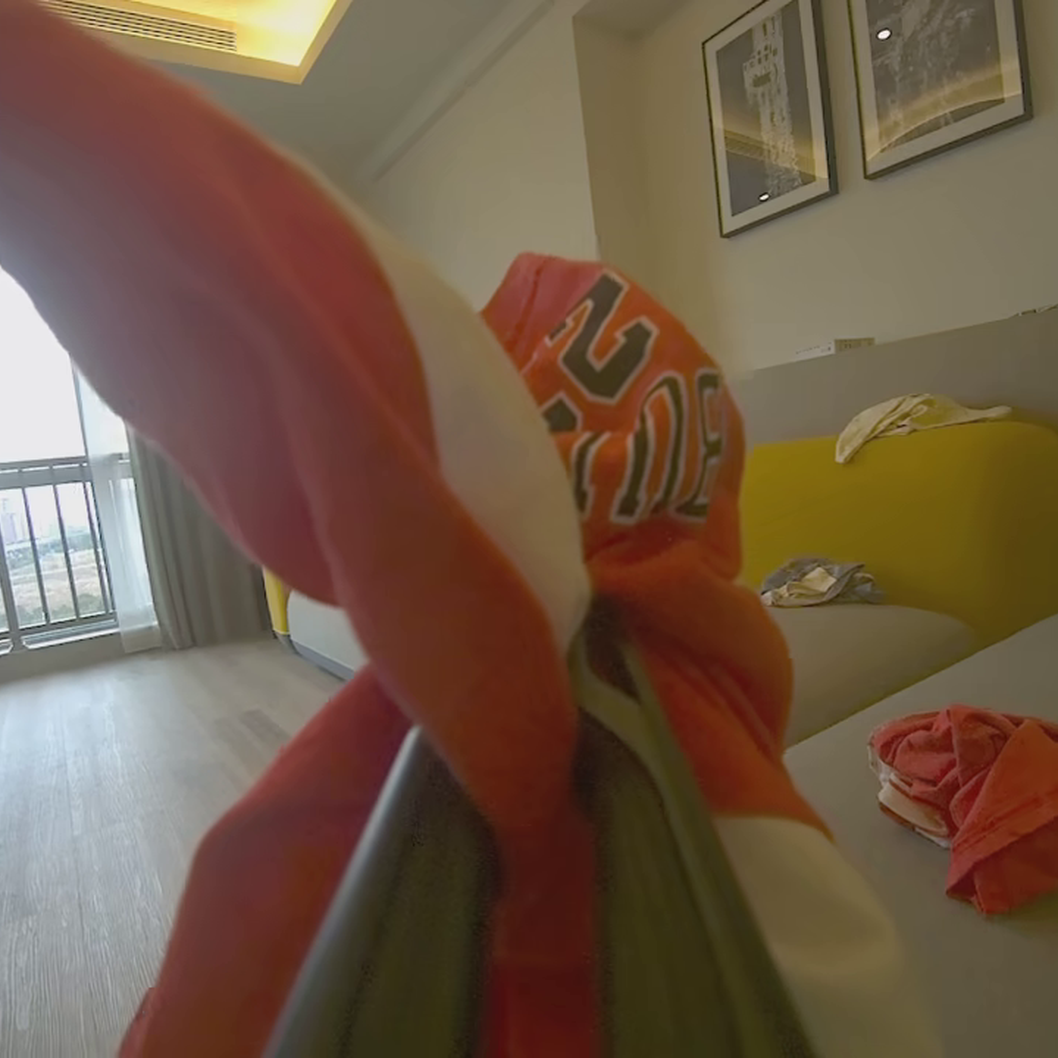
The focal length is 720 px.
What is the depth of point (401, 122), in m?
2.89
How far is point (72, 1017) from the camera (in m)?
0.93
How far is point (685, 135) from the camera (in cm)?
208.8
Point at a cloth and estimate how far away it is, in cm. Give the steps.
Position in the image: (994, 776)
Edge pixels: (992, 913), (1011, 716)
Size in pixels = sqrt((1011 - 992)^2 + (913 - 716)^2) = 198 px
True size: about 12.5 cm
Depth = focal length * true size / size in pixels = 720 * 12.5 / 198 = 45.5 cm
